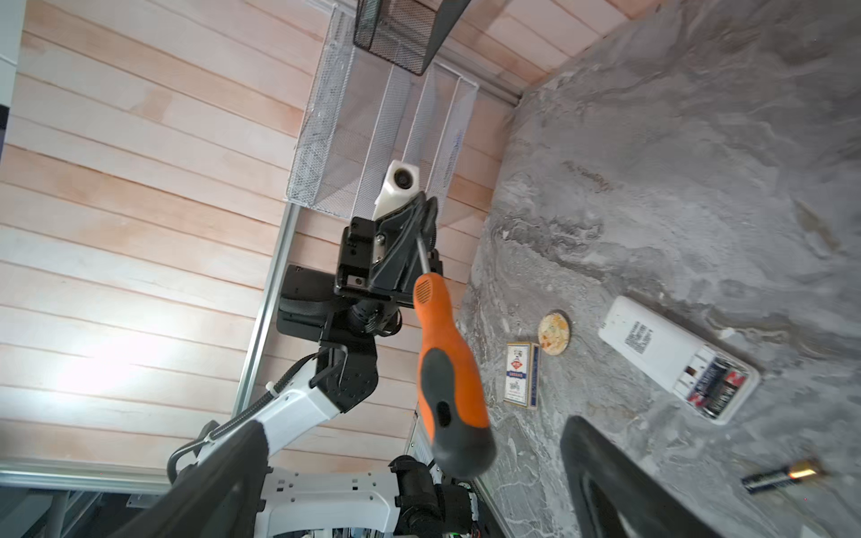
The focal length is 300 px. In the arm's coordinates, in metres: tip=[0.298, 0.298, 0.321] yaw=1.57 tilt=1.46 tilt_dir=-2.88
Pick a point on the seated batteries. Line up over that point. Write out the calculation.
Seated batteries: pixel (713, 387)
Going straight down, the gripper lands: right of the picture
Gap right in the picture ≈ -0.030 m
Gap up in the picture ≈ 0.082 m
Picture right, in the arm's axes = (cos(yaw), sin(yaw)) = (cos(1.57), sin(1.57)) = (0.001, 1.000)
Picture up, in the arm's axes = (-sin(yaw), cos(yaw)) = (-1.000, 0.001)
Move = gap right · picture right + gap up · picture up = -0.030 · (0.001, 1.000) + 0.082 · (-1.000, 0.001) = (-0.082, -0.030) m
Target = tip + move = (0.298, 0.298) + (-0.082, -0.030) = (0.216, 0.268) m
Length of the move = √((-0.082)² + (-0.030)²) = 0.087 m
Already lined up (within 0.02 m)? 0.087 ≥ 0.02, so no
